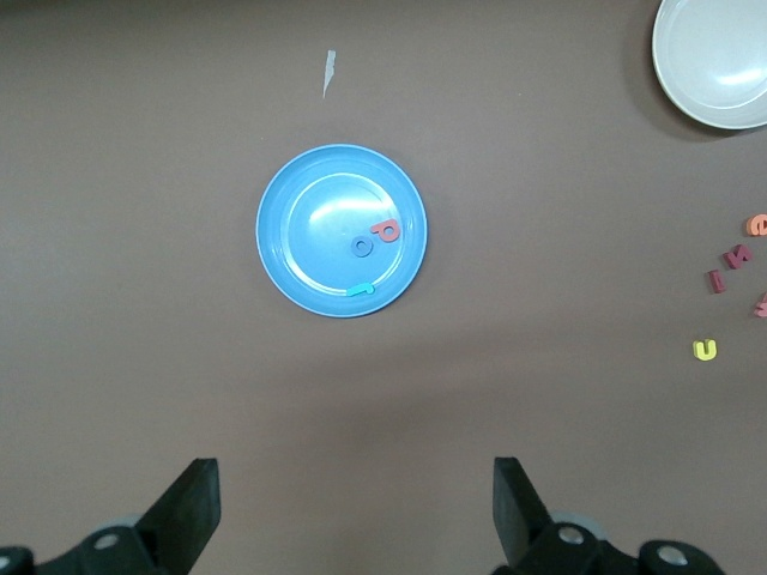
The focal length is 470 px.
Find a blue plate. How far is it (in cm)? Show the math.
Position in the image: (315, 223)
Endpoints: (341, 144), (341, 318)
Apparent size = 318 - 144 = 174 px
True size ≈ 20.0 cm
Distance = focal length * true size / apparent size = 470 * 20.0 / 174 = 54.0 cm
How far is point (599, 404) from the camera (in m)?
0.574
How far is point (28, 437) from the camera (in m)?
0.589
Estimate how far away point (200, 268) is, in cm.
56.5
